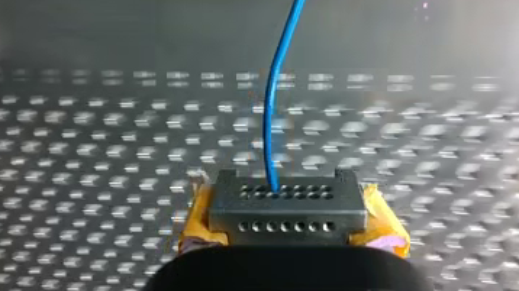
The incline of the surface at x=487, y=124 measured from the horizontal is 0°.
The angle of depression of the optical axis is 68°.
